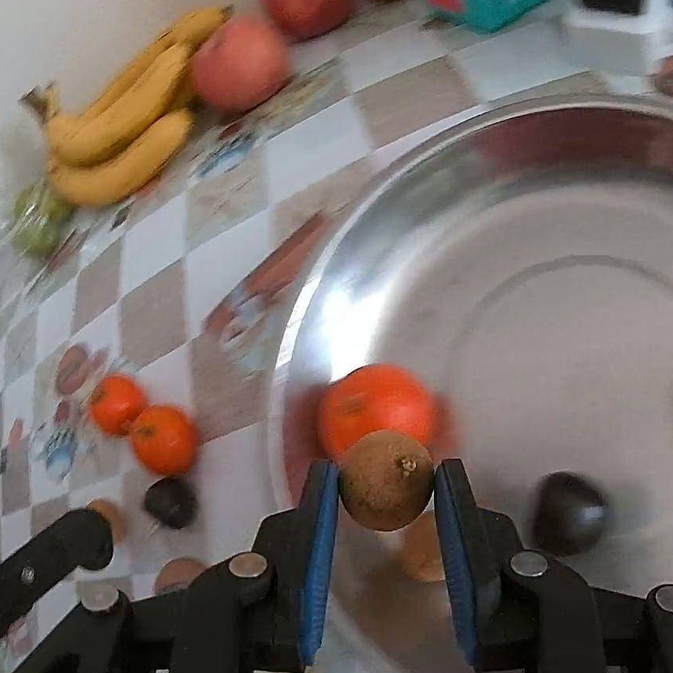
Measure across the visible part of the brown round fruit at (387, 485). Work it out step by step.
Real span: about 2.6 cm
Edges: (379, 430), (394, 530)
Span in the image = sqrt((394 - 379)^2 + (530 - 430)^2) = 101 px
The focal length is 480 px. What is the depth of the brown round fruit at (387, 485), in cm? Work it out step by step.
Depth = focal length * real span / span in the image = 480 * 2.6 / 101 = 12.4 cm
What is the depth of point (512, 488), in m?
0.16
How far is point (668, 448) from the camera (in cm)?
14.4
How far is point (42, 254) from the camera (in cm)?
39.5
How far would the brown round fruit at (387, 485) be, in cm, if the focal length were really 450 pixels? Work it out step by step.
Depth = focal length * real span / span in the image = 450 * 2.6 / 101 = 11.6 cm
